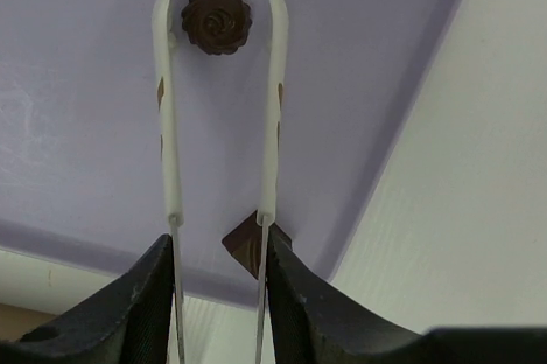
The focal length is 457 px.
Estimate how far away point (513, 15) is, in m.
0.214
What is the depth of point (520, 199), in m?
0.247
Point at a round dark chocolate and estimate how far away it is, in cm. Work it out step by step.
Position in the image: (216, 19)
Edge pixels: (182, 20), (251, 20)
Size in the image = 251 − 182 = 69 px
Actual size ≈ 3.0 cm
Depth = focal length × actual size ÷ size in the image = 457 × 3.0 ÷ 69 = 19.9 cm
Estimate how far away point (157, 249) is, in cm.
13.0
